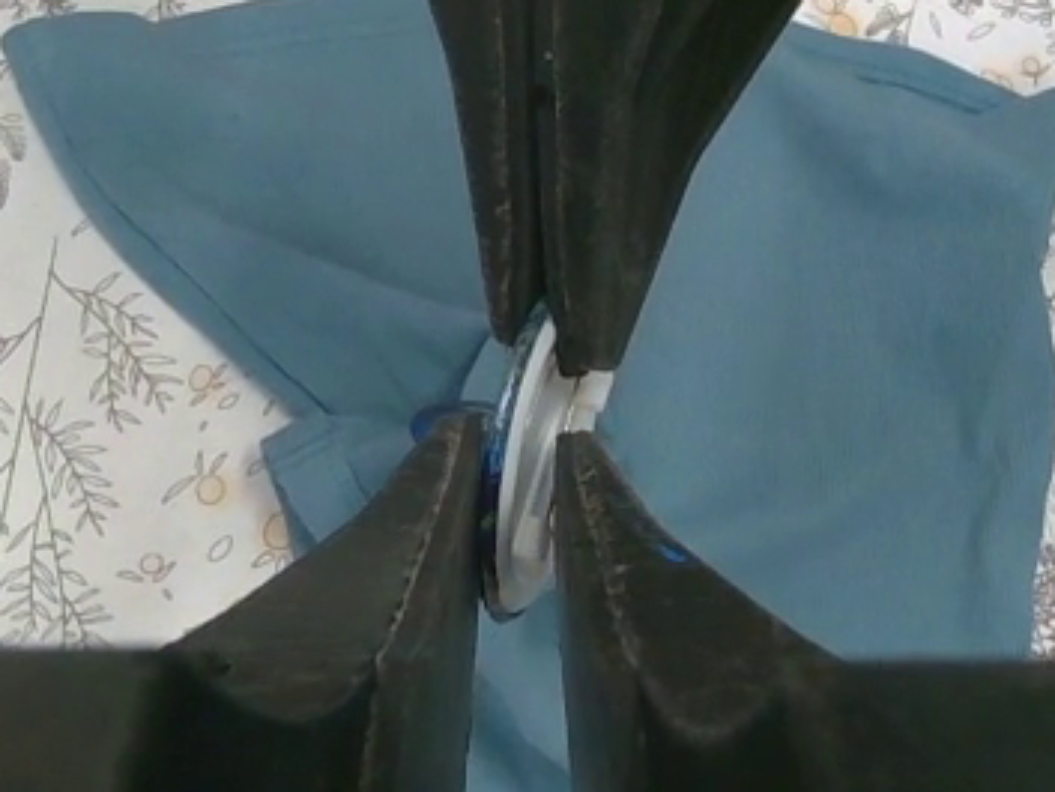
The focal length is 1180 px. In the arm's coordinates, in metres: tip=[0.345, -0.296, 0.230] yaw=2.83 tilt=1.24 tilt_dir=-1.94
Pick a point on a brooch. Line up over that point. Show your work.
Brooch: pixel (530, 434)
Going straight down, the gripper lands at: (515, 451)
Error right in the picture ~ -0.001 m
Error up in the picture ~ -0.001 m
Picture right, in the arm's axes = (cos(yaw), sin(yaw)) = (cos(2.83), sin(2.83)) = (-0.952, 0.307)
Picture up, in the arm's axes = (-sin(yaw), cos(yaw)) = (-0.307, -0.952)
Move = error right * picture right + error up * picture up = -0.001 * (-0.952, 0.307) + (-0.001) * (-0.307, -0.952) = (0.001, 0.001) m
New position = tip + move = (0.345, -0.296) + (0.001, 0.001) = (0.346, -0.295) m
Distance to move = sqrt(0.001**2 + 0.001**2) = 0.001 m
Lined up already (within 0.02 m)? 0.001 < 0.02, so yes
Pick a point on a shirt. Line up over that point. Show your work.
Shirt: pixel (880, 300)
Going straight down, the gripper lands at: (515, 451)
Error right in the picture ~ 0.153 m
Error up in the picture ~ 0.107 m
Picture right, in the arm's axes = (cos(yaw), sin(yaw)) = (cos(2.83), sin(2.83)) = (-0.952, 0.307)
Picture up, in the arm's axes = (-sin(yaw), cos(yaw)) = (-0.307, -0.952)
Move = error right * picture right + error up * picture up = 0.153 * (-0.952, 0.307) + 0.107 * (-0.307, -0.952) = (-0.179, -0.055) m
New position = tip + move = (0.345, -0.296) + (-0.179, -0.055) = (0.166, -0.351) m
Distance to move = sqrt((-0.179)**2 + (-0.055)**2) = 0.187 m
Lined up already (within 0.02 m)? 0.187 >= 0.02, so no
